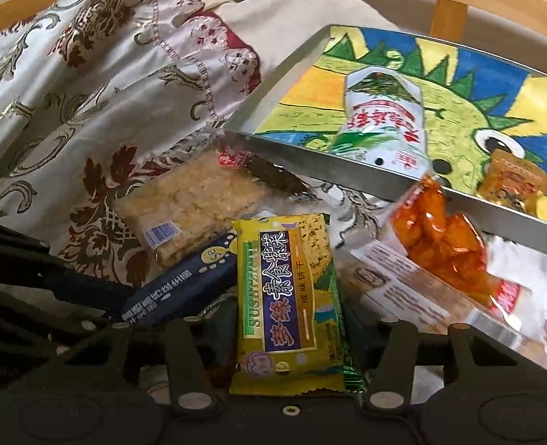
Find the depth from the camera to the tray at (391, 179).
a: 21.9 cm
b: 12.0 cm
a
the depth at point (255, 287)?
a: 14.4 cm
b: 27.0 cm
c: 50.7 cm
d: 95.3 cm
a
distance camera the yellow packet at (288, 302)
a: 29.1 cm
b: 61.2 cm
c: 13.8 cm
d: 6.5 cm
c
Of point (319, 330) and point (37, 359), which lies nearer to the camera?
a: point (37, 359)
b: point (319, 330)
a
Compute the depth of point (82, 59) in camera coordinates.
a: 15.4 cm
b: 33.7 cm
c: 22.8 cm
b
